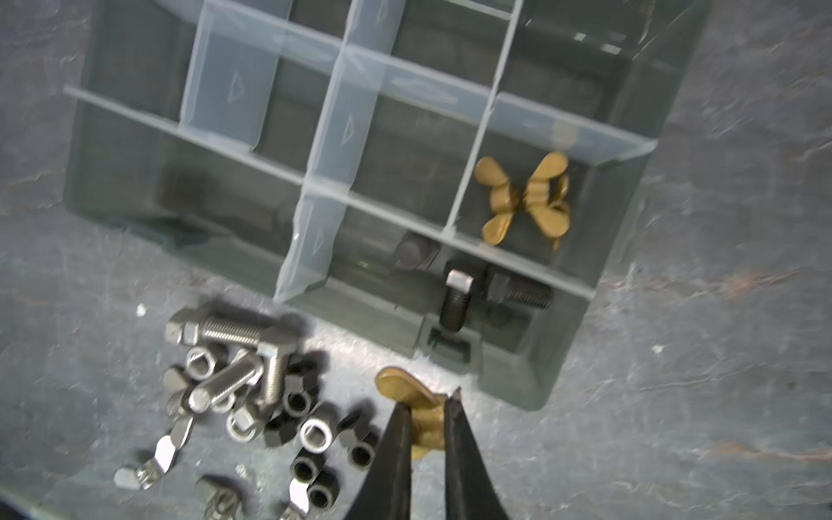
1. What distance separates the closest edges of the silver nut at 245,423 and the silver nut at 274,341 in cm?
~4 cm
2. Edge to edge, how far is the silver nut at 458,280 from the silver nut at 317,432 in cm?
~13 cm
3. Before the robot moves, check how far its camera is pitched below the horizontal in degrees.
~78°
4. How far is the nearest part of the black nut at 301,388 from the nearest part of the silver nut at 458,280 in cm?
~11 cm
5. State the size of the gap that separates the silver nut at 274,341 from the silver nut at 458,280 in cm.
~11 cm
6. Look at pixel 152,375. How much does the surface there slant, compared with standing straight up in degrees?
~90°
